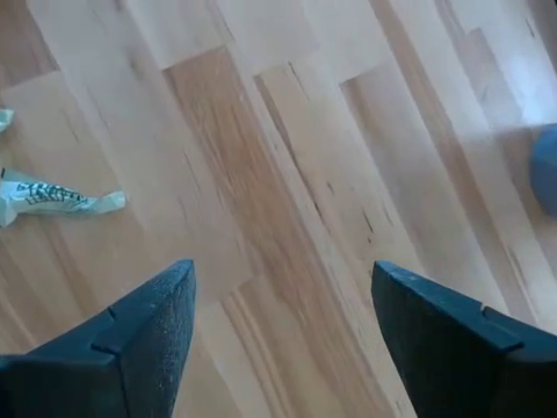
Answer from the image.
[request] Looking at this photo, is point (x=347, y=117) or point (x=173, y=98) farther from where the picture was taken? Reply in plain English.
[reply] It's point (x=347, y=117).
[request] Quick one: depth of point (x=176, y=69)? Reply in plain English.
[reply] 7.6 in.
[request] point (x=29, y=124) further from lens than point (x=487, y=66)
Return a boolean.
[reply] false
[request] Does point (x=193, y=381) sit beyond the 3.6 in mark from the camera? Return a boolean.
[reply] true
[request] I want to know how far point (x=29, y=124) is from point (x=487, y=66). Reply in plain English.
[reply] It's about 10.9 in.
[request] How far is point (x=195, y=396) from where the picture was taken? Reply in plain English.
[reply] Approximately 7.4 in.
